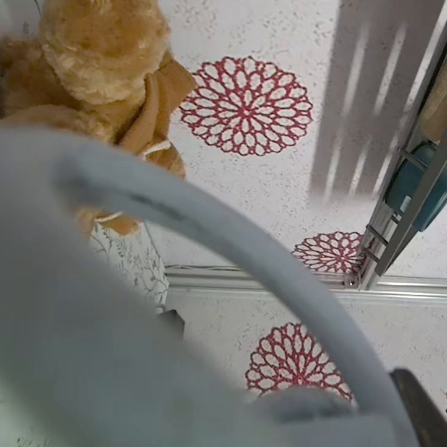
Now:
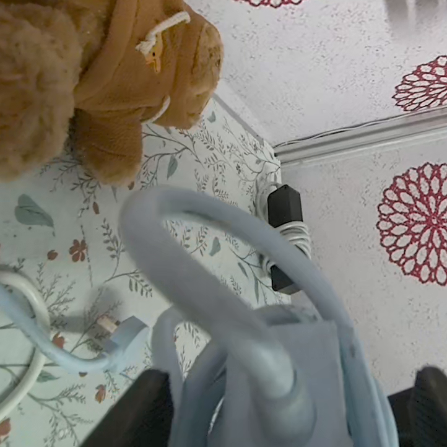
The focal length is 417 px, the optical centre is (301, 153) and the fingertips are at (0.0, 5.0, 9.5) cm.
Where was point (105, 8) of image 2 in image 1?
[120, 125]
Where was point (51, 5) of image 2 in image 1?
[86, 113]
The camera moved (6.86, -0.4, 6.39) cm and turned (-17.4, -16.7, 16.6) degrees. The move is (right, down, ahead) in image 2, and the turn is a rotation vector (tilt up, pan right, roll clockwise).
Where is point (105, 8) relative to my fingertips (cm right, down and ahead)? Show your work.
Same point in image 1: (120, 125)
Lens distortion: small
Without the rotation = (120, 125) rotated by (17.4, 16.7, -16.6) degrees = (227, 36)
Parallax in x = 227 - 105 = 122 px
Pixels from centre = 227 - 301 = -74 px
Depth = (focal length * move right - pixels from centre * move ahead) / parallax = (417 * 6.86 - (-74) * 6.39) / 122 = (2860.62 - (-472.86)) / 122 = 3333.48 / 122 = 27.3 cm
Right of the camera: about -12.8 cm
Down from the camera: about -8.9 cm
Offset = (right, down, depth) - fingertips = (-12.8, -8.9, 27.3) - (0.0, 5.0, 9.5) = (-12.8, -13.9, 17.8) cm
Would closing now pinch that exact spot? no
